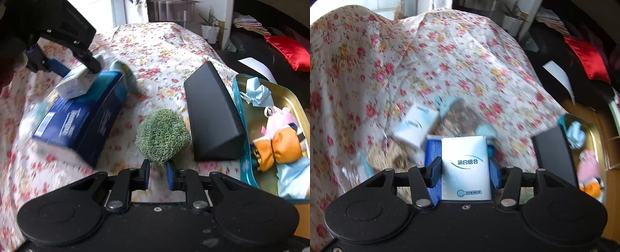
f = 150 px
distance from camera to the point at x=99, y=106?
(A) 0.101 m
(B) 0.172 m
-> B
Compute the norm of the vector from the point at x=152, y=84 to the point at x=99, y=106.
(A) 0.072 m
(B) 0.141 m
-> B
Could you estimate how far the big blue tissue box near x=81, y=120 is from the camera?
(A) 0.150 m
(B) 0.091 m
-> A
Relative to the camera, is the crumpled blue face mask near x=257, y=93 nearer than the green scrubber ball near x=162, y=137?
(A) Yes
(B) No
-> B
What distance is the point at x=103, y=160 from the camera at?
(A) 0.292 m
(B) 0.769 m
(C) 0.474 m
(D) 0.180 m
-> D
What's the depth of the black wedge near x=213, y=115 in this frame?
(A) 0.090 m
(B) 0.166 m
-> B
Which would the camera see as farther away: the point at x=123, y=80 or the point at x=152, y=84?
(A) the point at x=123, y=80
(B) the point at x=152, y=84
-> B
